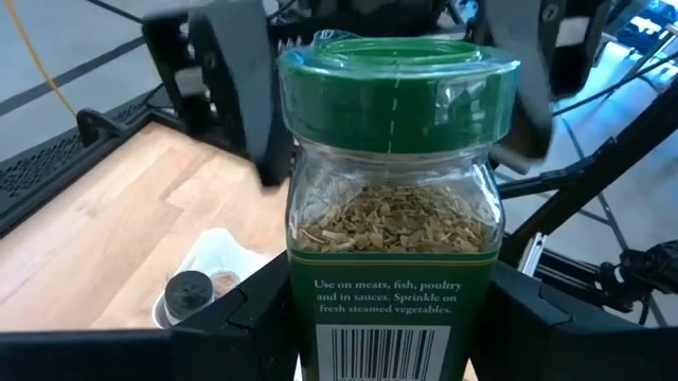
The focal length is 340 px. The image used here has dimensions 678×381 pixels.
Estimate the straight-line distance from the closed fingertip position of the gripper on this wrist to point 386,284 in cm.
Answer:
4.4

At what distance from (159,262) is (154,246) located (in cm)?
2.9

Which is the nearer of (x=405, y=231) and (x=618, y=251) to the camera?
(x=405, y=231)

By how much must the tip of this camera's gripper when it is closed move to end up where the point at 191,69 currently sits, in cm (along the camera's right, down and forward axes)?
(-7.5, -7.3, 3.9)

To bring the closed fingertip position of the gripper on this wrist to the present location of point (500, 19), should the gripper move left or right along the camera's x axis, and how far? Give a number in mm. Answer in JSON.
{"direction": "right", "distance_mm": 42}

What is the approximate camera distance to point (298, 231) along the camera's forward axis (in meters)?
0.066

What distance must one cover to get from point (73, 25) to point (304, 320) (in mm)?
2959

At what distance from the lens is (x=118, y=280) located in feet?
1.405

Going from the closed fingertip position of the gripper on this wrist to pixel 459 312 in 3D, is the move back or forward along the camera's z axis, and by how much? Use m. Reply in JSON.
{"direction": "back", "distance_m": 0.040}

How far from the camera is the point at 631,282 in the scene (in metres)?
0.645

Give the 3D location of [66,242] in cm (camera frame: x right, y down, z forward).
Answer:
(-35.6, 6.3, 43.9)

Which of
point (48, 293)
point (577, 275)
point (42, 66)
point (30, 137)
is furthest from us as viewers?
point (42, 66)

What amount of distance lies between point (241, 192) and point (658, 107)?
0.608 m

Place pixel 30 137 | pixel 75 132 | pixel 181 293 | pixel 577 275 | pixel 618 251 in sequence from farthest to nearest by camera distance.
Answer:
pixel 618 251 > pixel 30 137 > pixel 75 132 > pixel 577 275 > pixel 181 293

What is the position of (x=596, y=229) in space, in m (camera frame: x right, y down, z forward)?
(1.888, 0.258, 2.514)

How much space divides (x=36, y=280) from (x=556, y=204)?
736 mm

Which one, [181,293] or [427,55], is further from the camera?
[181,293]

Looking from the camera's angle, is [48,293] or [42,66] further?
[42,66]

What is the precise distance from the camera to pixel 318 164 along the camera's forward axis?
0.063 meters

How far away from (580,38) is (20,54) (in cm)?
263.6

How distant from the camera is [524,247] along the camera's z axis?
24.64 inches

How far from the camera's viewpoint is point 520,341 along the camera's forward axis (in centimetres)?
6.6

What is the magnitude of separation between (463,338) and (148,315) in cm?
44.3

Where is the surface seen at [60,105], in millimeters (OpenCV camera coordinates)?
(-1421, -451, 1718)

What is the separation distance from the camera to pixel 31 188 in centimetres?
45.5

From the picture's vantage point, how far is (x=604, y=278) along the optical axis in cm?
68.6

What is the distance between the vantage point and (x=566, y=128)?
11.464 ft
